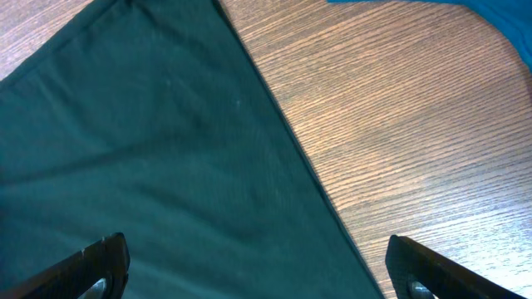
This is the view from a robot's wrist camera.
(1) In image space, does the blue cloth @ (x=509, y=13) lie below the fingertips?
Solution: No
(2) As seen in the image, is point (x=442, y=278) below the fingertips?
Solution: Yes
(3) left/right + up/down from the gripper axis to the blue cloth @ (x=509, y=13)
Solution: 16.4 cm right and 7.9 cm up
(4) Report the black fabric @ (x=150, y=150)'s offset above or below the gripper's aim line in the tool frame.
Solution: 3.5 cm down
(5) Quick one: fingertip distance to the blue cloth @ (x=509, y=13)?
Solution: About 22.5 cm
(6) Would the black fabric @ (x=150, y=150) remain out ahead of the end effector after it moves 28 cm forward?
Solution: No
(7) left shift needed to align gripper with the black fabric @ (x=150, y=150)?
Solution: Yes
